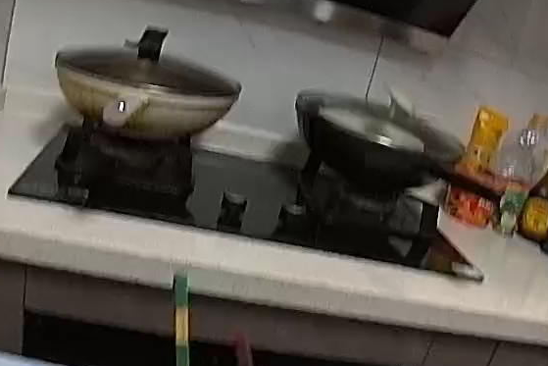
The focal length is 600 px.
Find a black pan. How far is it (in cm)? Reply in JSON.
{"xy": [382, 151], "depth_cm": 95.6}
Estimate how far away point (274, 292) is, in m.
0.80
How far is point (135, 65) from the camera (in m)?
0.93
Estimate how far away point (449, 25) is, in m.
1.16
